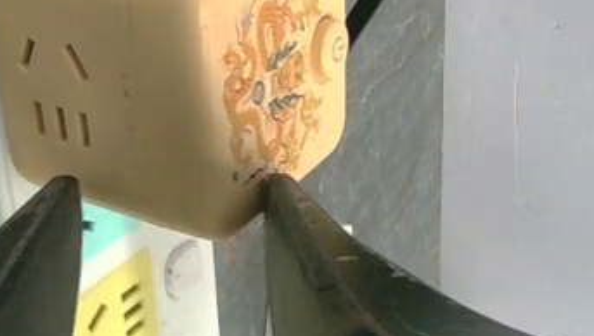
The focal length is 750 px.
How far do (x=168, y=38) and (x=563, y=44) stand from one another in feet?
1.485

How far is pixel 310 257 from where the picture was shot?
102 millimetres

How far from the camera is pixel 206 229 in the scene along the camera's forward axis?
138mm

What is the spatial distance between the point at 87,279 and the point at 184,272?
43 millimetres

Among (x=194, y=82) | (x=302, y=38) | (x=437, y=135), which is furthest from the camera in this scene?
(x=437, y=135)

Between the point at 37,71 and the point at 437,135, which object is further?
the point at 437,135

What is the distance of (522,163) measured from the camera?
58.2 cm

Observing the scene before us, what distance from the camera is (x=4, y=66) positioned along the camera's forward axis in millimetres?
146

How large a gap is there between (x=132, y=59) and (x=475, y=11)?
449 mm

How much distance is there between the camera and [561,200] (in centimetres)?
58.2

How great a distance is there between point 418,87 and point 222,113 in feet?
1.219

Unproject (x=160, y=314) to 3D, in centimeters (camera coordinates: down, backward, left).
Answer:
(4.4, -22.8, 4.2)

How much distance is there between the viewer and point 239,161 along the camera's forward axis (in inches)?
5.33

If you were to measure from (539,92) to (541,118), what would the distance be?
0.80 inches

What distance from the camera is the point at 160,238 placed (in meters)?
0.219

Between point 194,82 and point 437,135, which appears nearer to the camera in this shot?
point 194,82

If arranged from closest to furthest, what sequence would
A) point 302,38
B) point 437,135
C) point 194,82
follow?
1. point 194,82
2. point 302,38
3. point 437,135

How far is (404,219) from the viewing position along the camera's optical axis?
0.511 m

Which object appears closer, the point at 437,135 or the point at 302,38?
the point at 302,38

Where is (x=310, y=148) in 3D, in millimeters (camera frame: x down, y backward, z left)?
(-4, -161, -2)

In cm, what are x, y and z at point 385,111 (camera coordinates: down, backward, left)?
(-3.3, -44.6, -4.9)

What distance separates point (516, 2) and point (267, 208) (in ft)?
1.436

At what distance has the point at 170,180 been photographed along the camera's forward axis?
13.5 centimetres
